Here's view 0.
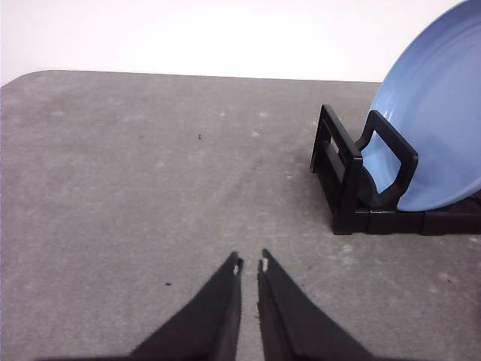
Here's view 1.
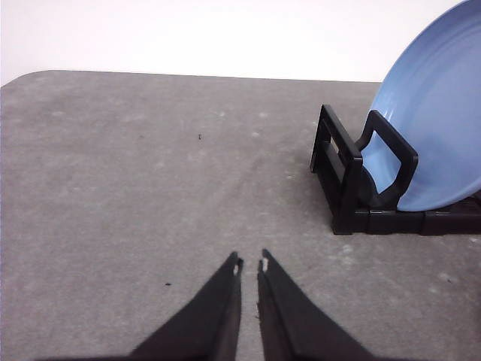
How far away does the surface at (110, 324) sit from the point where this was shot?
22.5 cm from the camera.
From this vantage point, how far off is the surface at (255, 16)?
Looks like 66.0 cm.
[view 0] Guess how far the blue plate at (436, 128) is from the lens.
33.3 cm, roughly.
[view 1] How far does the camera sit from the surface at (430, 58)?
36.3 cm or so.
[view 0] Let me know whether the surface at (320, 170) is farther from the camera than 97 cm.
No
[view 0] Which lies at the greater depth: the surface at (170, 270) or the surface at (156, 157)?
The surface at (156, 157) lies farther out.
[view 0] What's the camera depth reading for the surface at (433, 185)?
Depth: 31.0 cm.
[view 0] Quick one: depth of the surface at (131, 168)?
The camera is 39.1 cm from the surface at (131, 168).
